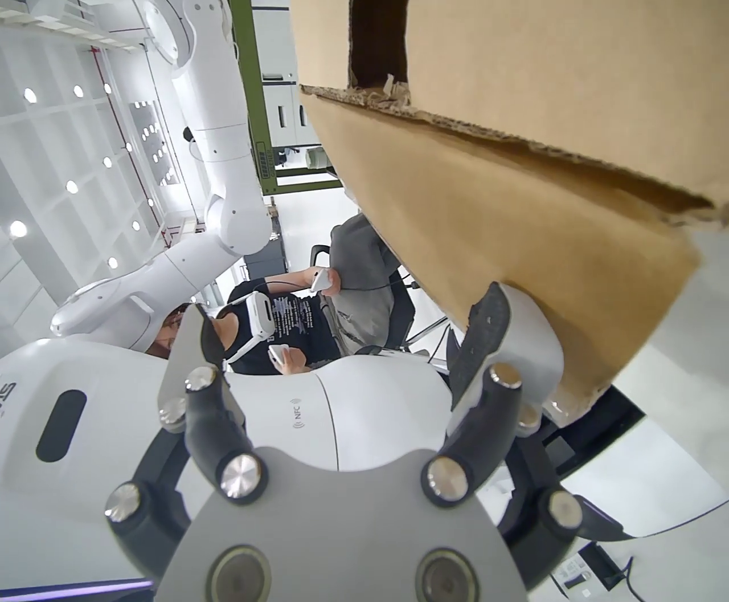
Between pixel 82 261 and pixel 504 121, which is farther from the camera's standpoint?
pixel 82 261

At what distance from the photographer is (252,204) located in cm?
50.0

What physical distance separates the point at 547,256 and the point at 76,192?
587.9 centimetres

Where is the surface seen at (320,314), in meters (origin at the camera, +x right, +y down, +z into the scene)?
(-0.120, 0.098, 1.014)

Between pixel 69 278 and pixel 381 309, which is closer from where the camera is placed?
pixel 381 309

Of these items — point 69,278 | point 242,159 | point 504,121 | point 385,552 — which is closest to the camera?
point 385,552

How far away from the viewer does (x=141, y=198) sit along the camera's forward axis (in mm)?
5377

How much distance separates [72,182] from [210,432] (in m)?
5.83

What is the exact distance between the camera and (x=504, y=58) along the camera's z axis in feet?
0.21

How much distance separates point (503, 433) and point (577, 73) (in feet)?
0.26

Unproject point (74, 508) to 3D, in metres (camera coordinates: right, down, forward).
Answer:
(-0.222, 0.177, 0.192)

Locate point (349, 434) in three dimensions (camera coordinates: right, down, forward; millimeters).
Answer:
(-4, 170, 312)

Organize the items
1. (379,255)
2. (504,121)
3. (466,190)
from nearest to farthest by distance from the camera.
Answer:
(504,121) < (466,190) < (379,255)

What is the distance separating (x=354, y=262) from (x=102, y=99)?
6.67 m

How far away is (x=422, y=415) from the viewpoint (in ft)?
1.07

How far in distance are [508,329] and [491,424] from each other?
2.9 cm

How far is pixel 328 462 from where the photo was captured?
29.1cm

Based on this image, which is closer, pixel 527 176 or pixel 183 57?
pixel 527 176

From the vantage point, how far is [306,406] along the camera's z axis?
32.8 centimetres

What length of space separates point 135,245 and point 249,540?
6608mm

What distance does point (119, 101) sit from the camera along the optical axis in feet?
14.93

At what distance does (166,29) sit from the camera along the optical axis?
1.094ft

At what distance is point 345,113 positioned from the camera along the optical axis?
0.16 m
